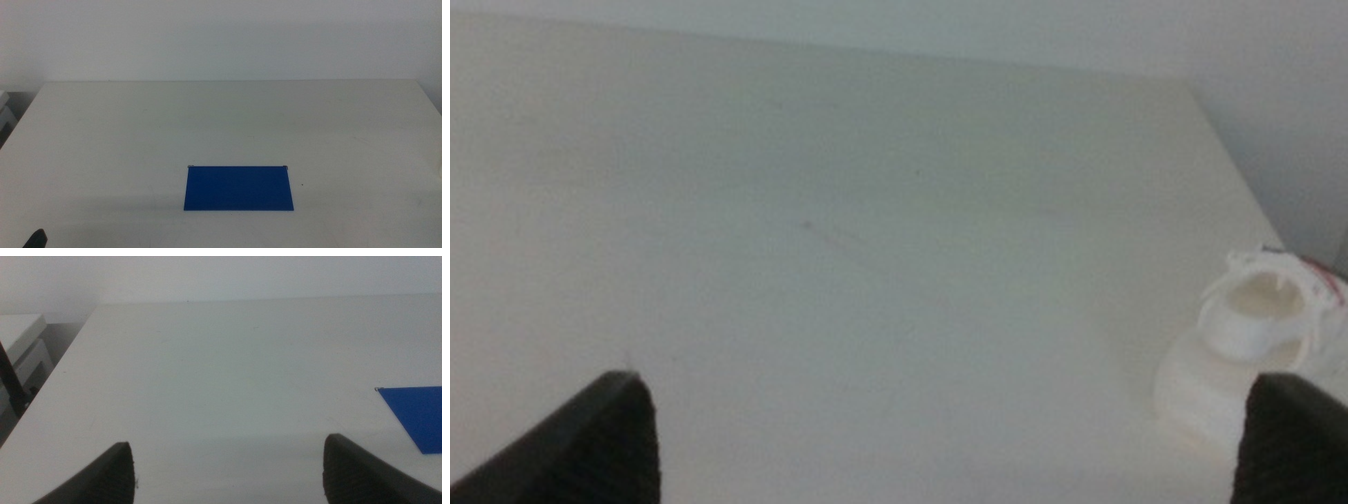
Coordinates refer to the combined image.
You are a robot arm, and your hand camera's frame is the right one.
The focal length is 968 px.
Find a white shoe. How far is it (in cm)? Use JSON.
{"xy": [1263, 355], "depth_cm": 35.5}
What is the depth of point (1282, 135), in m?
0.715
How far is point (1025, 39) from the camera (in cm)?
67.4
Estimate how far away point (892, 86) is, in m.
0.618
